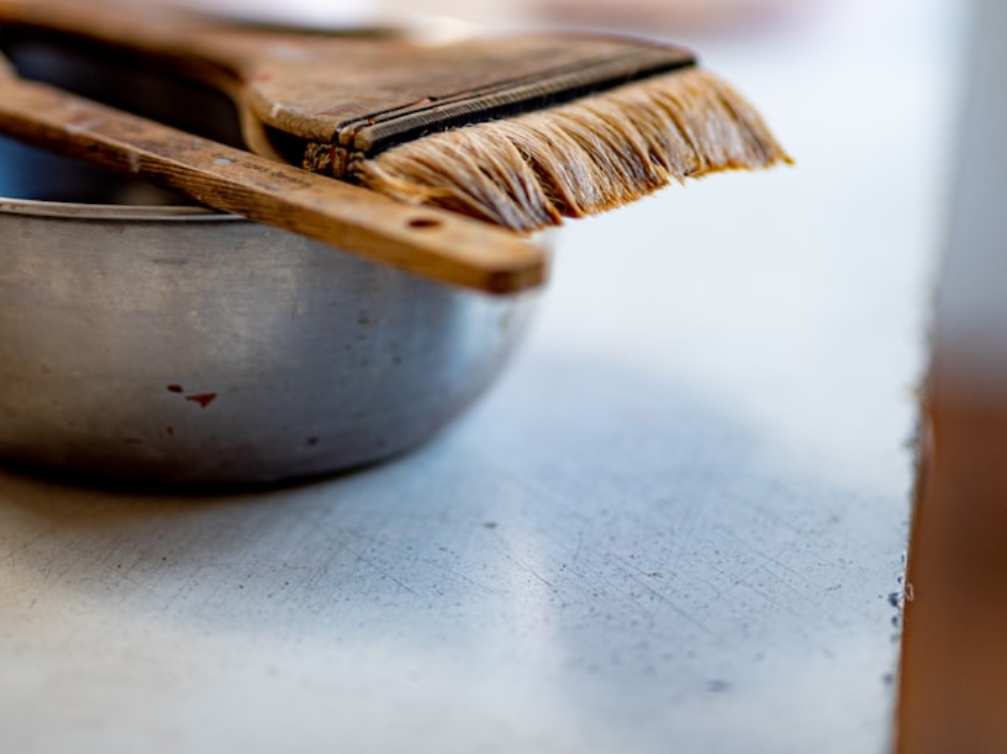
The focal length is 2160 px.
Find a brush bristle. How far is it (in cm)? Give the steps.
Location: (581, 152)
Opposite edges: (365, 184), (762, 120)
Size in pixels = √((762 − 365)² + (184 − 120)²) = 402 px
True size ≈ 8.1 cm
Distance from the camera = focal length × true size ÷ size in pixels = 2160 × 8.1 ÷ 402 = 43.5 cm
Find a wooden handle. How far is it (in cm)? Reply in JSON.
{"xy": [260, 187], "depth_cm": 40.8}
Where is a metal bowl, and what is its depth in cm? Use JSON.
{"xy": [140, 320], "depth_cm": 44.4}
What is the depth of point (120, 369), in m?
0.450
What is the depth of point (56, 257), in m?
0.443
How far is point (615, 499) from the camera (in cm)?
48.1
